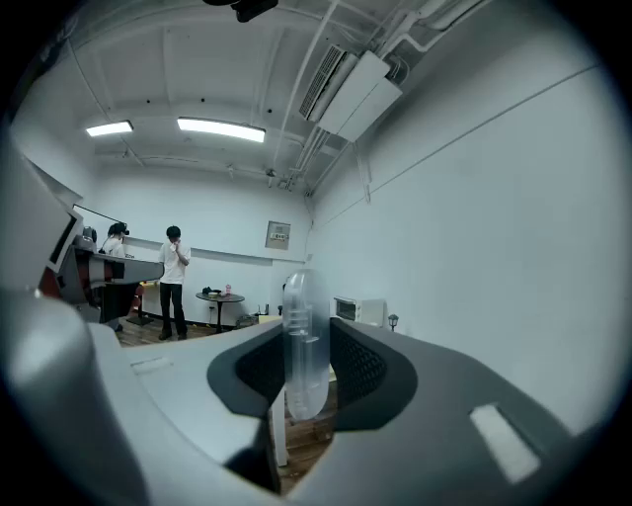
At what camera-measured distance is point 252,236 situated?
2731 mm

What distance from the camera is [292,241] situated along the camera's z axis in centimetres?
300.7

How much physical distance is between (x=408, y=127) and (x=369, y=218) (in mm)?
1034

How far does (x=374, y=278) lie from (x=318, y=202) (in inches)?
84.26

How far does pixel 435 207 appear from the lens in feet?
2.840

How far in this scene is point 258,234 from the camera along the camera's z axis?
9.107 ft

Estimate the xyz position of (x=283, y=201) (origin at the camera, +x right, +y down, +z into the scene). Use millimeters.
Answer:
(-691, -1034, 3060)

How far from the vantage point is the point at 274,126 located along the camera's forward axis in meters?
1.752

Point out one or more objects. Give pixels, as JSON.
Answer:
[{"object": "calculator", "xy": [299, 325]}]

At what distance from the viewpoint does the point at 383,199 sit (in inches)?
53.64

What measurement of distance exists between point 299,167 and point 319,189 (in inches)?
27.00

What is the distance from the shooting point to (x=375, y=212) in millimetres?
1453

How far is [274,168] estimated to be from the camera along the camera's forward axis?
229.6cm

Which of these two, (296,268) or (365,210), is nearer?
(365,210)

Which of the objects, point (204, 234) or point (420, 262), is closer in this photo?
point (420, 262)

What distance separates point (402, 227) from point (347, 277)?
35.66 inches

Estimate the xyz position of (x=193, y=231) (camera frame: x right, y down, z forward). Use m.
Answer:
(-2.291, -0.329, 2.298)

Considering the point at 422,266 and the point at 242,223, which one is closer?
the point at 422,266
